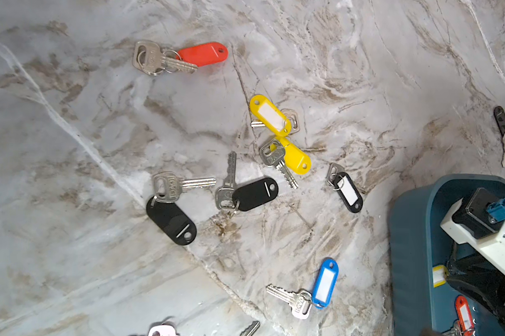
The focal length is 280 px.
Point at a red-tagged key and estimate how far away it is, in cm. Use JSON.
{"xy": [207, 53], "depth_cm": 26.0}
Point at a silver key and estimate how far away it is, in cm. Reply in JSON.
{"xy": [168, 185], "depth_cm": 24.0}
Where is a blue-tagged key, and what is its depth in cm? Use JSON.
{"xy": [329, 271], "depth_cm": 29.3}
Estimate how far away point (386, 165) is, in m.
0.340
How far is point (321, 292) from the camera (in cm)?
28.6
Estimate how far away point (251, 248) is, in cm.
26.6
